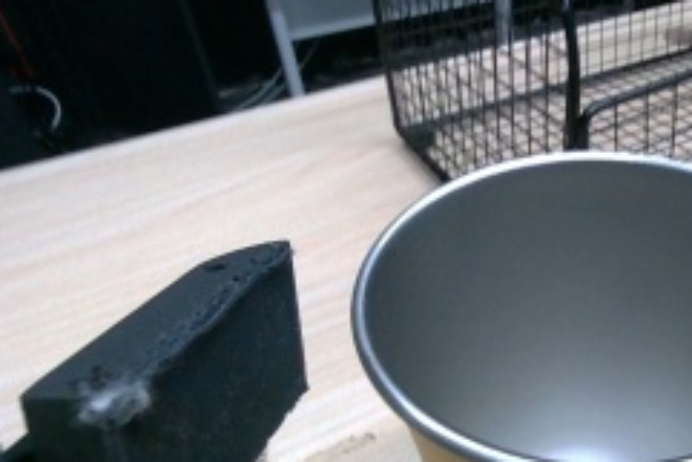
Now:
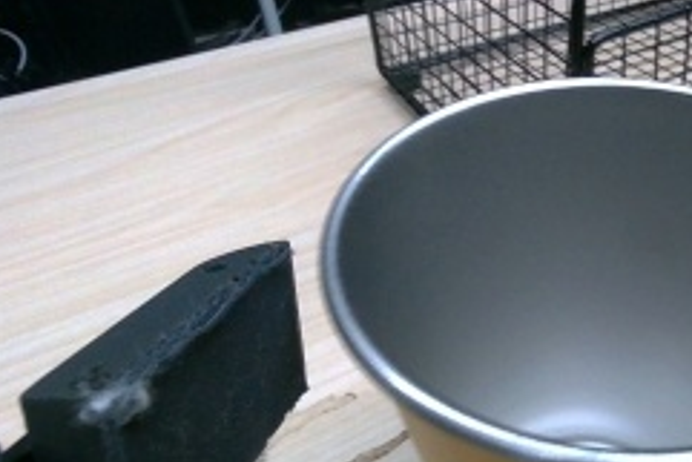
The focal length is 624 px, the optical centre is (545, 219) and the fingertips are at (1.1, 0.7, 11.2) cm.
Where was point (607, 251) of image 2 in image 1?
[599, 304]
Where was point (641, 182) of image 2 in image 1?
[627, 243]
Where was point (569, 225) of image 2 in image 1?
[565, 281]
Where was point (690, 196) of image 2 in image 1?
[669, 255]
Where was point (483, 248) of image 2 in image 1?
[489, 302]
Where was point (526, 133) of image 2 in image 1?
[525, 202]
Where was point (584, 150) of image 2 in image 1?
[575, 216]
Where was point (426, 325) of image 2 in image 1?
[439, 369]
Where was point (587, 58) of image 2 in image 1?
[583, 126]
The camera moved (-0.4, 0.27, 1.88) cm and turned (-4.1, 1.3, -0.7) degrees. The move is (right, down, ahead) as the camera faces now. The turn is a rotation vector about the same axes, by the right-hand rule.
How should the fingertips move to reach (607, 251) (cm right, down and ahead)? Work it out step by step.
Same point in image 1: (599, 304)
Lens distortion: small
With the camera's turn undone = (599, 304) rotated by (4.1, -1.3, 0.7) degrees = (584, 259)
Parallax in x = 584 - 607 = -23 px
Pixels from centre = 584 - 545 = 39 px
Depth = (focal length * move right - pixels from centre * move ahead) / parallax = (624 * (-0.4) - 39 * 1.88) / (-23) = (-249.6 - 73.32) / (-23) = -322.92 / (-23) = 14.0 cm
Right of the camera = (x - centre x) * depth / focal length = (607 - 545) * 14.0 / 624 = 1.4 cm
Down from the camera = (y - centre y) * depth / focal length = (251 - 219) * 14.0 / 624 = 0.7 cm
From the fingertips = (right, down, depth) - fingertips = (1.4, 0.7, 14.0) - (1.1, 0.7, 11.2) = (0.3, 0.0, 2.8) cm
Would the fingertips close on that exact spot? no
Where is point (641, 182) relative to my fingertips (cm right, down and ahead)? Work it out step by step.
Same point in image 1: (627, 243)
Lens distortion: small
With the camera's turn undone = (627, 243) rotated by (4.1, -1.3, 0.7) degrees = (613, 199)
Parallax in x = 613 - 641 = -28 px
Pixels from centre = 613 - 545 = 68 px
Depth = (focal length * move right - pixels from centre * move ahead) / parallax = (624 * (-0.4) - 68 * 1.88) / (-28) = (-249.6 - 127.84) / (-28) = -377.44 / (-28) = 13.5 cm
Right of the camera = (x - centre x) * depth / focal length = (641 - 545) * 13.5 / 624 = 2.1 cm
Down from the camera = (y - centre y) * depth / focal length = (182 - 219) * 13.5 / 624 = -0.8 cm
From the fingertips = (right, down, depth) - fingertips = (2.1, -0.8, 13.5) - (1.1, 0.7, 11.2) = (1.0, -1.5, 2.3) cm
Would the fingertips close on that exact spot? no
